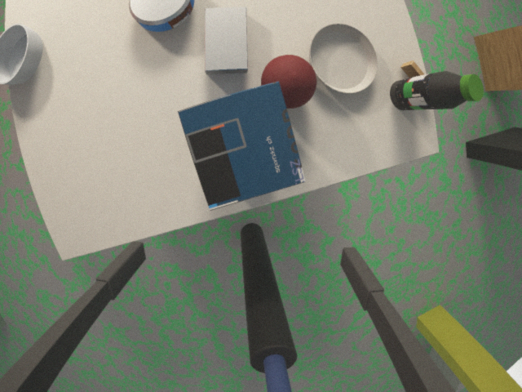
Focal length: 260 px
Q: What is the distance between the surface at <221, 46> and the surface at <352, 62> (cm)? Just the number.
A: 18
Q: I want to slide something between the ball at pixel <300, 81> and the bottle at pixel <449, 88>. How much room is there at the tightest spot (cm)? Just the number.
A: 13
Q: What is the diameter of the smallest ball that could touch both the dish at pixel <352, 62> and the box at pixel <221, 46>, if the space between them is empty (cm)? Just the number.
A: 8
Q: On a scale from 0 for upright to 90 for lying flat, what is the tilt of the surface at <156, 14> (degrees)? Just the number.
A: 90
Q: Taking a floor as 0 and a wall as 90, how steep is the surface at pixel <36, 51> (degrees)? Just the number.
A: 83
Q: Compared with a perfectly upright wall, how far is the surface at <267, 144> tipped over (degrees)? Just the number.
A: 90
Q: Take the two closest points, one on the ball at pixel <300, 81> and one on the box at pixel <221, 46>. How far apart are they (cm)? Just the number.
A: 2
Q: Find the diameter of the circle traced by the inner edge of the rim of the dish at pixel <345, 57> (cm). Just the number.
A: 10
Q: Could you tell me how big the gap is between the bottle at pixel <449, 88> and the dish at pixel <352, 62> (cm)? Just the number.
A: 4
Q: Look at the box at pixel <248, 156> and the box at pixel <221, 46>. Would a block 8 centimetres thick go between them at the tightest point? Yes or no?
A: No.
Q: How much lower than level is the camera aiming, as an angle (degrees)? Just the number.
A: 74
